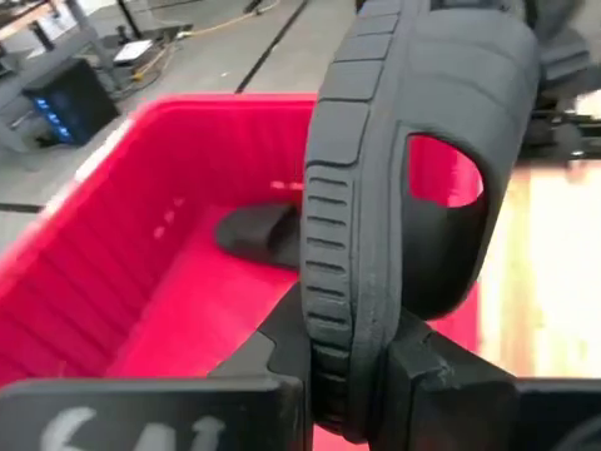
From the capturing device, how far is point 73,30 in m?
3.270

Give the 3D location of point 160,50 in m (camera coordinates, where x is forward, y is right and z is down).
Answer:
(3.836, -1.323, -1.656)

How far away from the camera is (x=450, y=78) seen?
0.089 metres

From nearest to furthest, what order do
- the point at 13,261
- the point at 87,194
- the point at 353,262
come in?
the point at 353,262 → the point at 13,261 → the point at 87,194

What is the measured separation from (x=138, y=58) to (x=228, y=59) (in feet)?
2.786

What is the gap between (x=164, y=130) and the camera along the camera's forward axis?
1.871 ft

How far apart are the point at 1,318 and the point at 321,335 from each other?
1.388 ft

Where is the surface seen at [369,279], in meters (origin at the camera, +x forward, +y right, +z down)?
(0.075, 0.013, 0.010)

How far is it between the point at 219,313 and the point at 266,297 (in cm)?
6.6

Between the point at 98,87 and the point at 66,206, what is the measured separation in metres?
3.151

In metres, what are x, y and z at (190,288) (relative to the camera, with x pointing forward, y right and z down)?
(0.587, -0.159, 0.092)

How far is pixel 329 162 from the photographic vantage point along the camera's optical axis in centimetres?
8.1

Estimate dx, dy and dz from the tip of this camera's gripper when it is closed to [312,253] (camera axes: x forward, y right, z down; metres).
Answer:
(-0.030, -0.008, -0.015)

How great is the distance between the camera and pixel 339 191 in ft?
0.261

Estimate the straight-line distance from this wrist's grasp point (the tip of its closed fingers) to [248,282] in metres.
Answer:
0.481

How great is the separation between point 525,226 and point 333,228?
558 millimetres

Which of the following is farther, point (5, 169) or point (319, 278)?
point (5, 169)

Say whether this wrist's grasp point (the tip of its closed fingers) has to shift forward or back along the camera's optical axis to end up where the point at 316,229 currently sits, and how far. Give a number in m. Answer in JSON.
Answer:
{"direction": "back", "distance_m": 0.030}

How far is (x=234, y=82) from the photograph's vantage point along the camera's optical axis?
310.4cm

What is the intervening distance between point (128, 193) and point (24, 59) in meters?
3.332

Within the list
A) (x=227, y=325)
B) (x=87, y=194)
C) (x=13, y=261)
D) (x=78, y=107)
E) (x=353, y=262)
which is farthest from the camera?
(x=78, y=107)

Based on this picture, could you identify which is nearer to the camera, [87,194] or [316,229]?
[316,229]

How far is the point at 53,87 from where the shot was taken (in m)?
2.849

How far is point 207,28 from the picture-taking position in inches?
162.43

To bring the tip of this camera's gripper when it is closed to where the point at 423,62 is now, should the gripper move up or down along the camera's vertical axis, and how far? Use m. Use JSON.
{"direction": "up", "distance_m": 0.056}

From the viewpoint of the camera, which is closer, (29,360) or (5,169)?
(29,360)

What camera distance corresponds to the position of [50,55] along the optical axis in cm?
301.2
